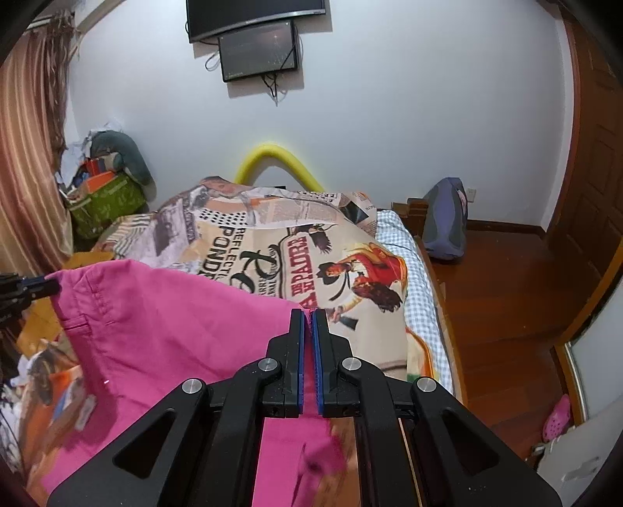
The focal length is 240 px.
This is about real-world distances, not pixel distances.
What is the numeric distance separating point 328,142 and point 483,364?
4.284ft

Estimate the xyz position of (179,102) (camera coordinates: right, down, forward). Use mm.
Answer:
(-750, -931, 1074)

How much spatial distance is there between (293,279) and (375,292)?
0.140 metres

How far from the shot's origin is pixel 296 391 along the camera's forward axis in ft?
0.230

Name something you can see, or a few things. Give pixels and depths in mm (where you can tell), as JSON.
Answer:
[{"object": "backpack", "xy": [446, 218], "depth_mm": 1095}, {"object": "pants", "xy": [164, 335]}, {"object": "newspaper-print cover", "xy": [273, 242], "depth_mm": 503}]

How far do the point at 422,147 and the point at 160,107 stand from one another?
1594 mm

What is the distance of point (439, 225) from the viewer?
1108mm

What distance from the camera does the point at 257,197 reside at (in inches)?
23.70

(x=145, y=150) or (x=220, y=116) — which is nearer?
(x=220, y=116)

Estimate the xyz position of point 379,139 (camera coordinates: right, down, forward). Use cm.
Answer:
(40.1, -64.0, 113.8)

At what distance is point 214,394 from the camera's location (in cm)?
6.9

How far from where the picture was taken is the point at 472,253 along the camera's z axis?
118.6 centimetres

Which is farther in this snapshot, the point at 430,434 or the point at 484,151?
the point at 484,151

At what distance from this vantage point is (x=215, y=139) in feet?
4.019

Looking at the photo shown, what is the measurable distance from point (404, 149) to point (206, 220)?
111.6cm

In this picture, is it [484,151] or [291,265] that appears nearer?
[291,265]

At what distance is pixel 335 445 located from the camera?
19.5 centimetres

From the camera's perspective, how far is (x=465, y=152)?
108.0 centimetres
